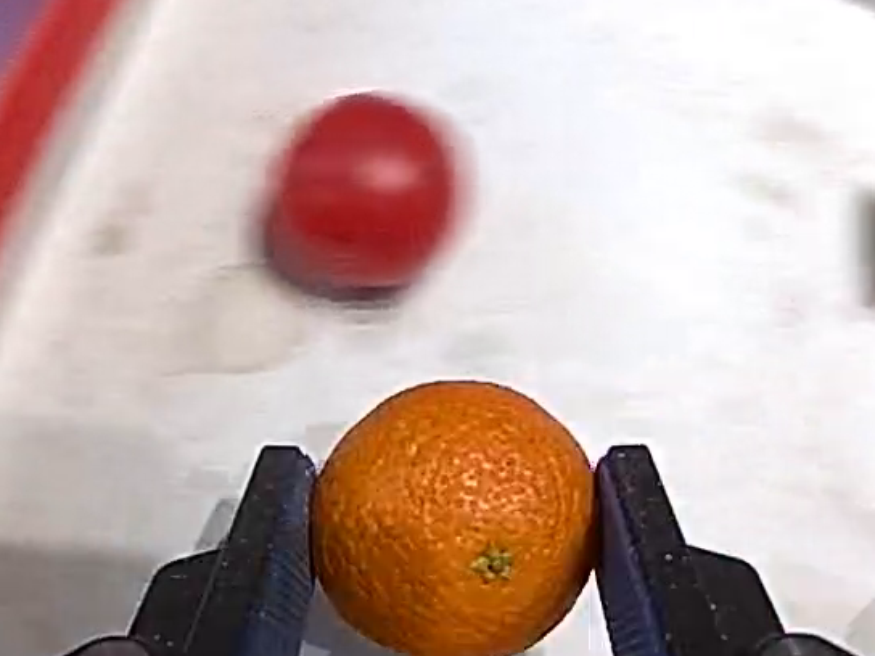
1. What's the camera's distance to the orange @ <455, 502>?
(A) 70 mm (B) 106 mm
(B) 106 mm
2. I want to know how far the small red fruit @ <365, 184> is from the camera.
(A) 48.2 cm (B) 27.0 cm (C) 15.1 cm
(C) 15.1 cm
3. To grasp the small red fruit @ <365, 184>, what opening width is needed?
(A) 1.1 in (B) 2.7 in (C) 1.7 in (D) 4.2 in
(A) 1.1 in
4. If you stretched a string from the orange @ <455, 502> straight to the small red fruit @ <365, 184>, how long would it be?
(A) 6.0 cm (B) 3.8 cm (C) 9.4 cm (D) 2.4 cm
(A) 6.0 cm
